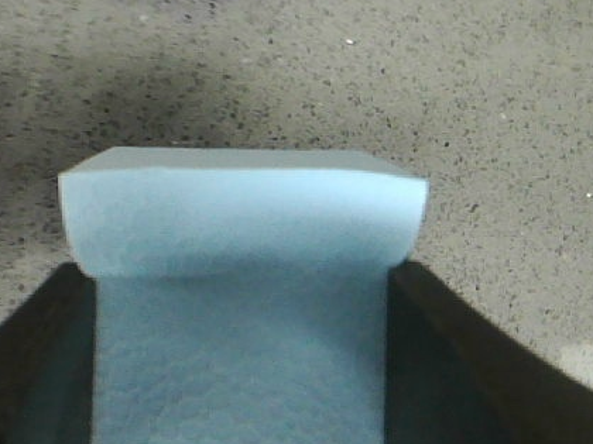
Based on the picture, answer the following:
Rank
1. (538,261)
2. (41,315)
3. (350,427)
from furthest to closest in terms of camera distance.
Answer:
(538,261)
(350,427)
(41,315)

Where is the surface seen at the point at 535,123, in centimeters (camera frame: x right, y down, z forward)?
(11.5, -4.8, 34.4)

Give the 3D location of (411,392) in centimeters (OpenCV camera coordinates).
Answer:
(1.6, 2.5, 10.6)

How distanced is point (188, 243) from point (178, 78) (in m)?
0.172

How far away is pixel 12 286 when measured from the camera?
246 millimetres

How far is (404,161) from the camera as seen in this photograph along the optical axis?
1.030 feet

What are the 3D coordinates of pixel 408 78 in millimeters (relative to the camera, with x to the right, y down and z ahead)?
(51, -65, 315)

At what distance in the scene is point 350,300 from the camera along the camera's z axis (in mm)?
118

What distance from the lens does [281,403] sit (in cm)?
11.7

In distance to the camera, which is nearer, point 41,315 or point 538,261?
point 41,315

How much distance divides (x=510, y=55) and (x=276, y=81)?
0.407 feet

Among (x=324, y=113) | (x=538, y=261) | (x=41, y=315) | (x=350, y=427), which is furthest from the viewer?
(x=538, y=261)

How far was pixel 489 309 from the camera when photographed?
13.09 inches

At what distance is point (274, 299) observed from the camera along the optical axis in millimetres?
116

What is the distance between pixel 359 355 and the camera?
0.389ft

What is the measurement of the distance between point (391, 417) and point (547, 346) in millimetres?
255

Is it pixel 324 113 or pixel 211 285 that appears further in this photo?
pixel 324 113

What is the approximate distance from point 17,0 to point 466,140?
0.205 m

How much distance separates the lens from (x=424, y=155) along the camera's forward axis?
1.045 feet

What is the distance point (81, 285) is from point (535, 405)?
0.212 feet

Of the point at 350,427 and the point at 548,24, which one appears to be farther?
the point at 548,24

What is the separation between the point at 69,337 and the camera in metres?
0.097
